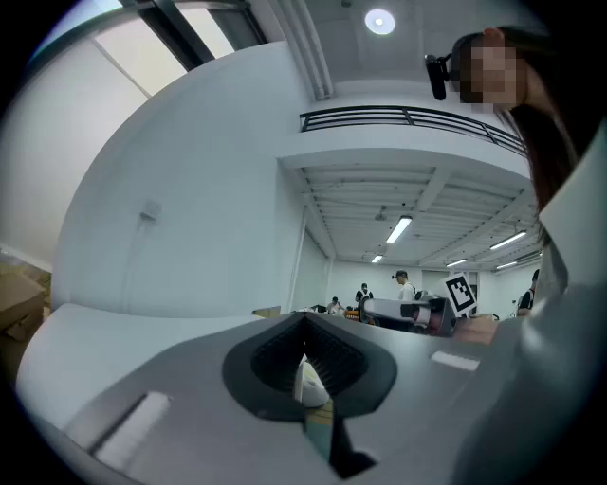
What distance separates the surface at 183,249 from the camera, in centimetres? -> 67.6 centimetres
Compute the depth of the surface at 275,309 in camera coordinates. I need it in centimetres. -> 167.1 centimetres
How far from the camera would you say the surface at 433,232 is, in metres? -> 2.743 metres
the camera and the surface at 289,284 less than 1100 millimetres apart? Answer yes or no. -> no
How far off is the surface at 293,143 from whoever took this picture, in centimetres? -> 153.8 centimetres
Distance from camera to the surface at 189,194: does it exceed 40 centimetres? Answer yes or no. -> yes
